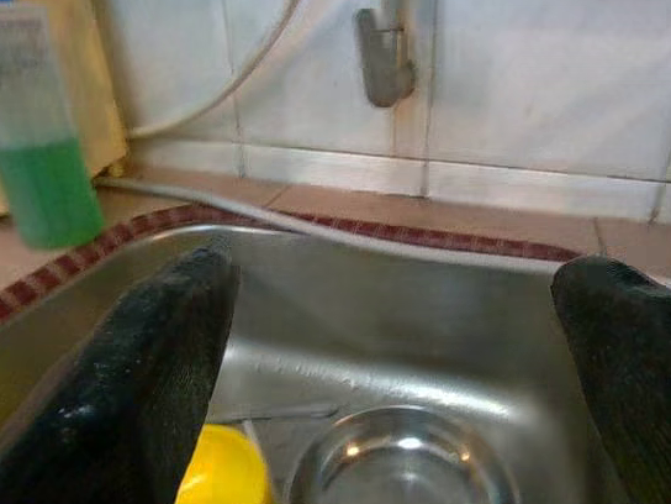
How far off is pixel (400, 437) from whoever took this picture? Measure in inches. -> Roughly 15.9 inches
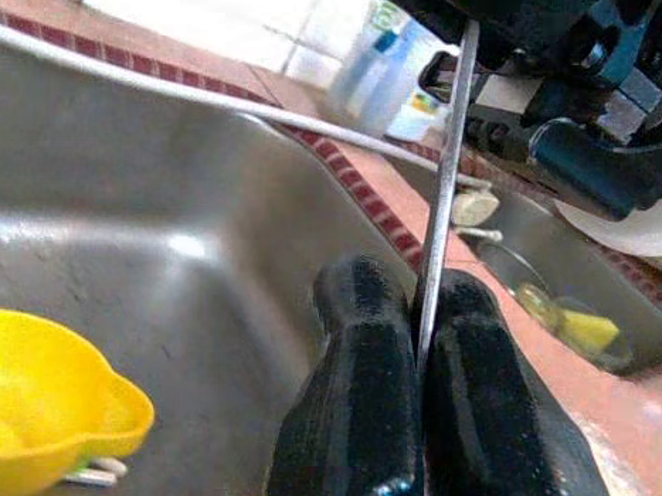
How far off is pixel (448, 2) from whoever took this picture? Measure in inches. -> Roughly 3.1 inches
